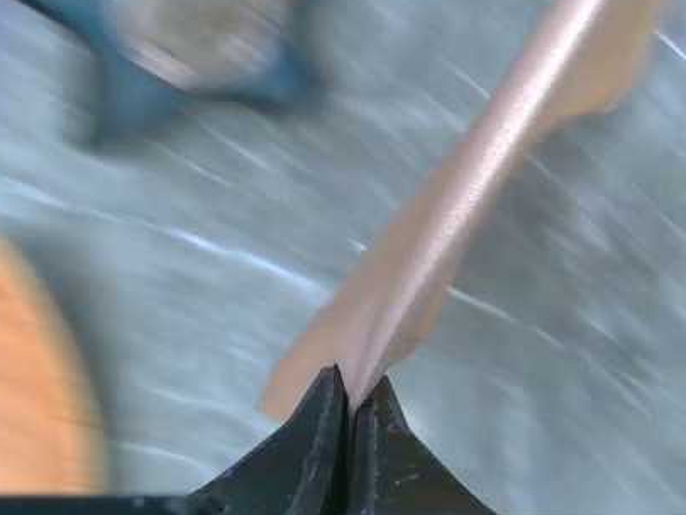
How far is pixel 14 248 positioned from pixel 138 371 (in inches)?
4.54

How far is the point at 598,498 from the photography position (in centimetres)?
33.9

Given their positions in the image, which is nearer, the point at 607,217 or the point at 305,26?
the point at 607,217

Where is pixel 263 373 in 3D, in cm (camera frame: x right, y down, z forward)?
(-4.6, 6.8, 38.5)

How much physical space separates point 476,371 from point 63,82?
319 mm

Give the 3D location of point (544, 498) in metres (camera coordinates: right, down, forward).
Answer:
(0.109, 0.131, 0.344)

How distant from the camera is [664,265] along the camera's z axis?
35.9cm

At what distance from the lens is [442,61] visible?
1.333 ft

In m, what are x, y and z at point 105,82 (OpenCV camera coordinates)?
(-0.141, -0.104, 0.413)

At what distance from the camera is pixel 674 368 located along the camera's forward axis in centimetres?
34.6

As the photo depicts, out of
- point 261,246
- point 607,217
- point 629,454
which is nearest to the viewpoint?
point 629,454

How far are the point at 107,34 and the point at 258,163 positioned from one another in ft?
0.40

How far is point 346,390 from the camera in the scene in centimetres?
12.8

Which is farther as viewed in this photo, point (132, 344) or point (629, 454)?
point (132, 344)

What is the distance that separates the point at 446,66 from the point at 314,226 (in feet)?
0.41

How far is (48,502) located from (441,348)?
1.131 feet

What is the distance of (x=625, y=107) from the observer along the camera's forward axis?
0.38 meters

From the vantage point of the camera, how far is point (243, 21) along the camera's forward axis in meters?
0.42

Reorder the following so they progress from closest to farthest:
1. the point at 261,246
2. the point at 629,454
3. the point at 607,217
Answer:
the point at 629,454, the point at 607,217, the point at 261,246

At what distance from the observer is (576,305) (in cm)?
36.2

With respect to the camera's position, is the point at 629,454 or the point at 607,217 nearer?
the point at 629,454

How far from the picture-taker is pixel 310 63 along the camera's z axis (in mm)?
420

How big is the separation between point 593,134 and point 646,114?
32 millimetres
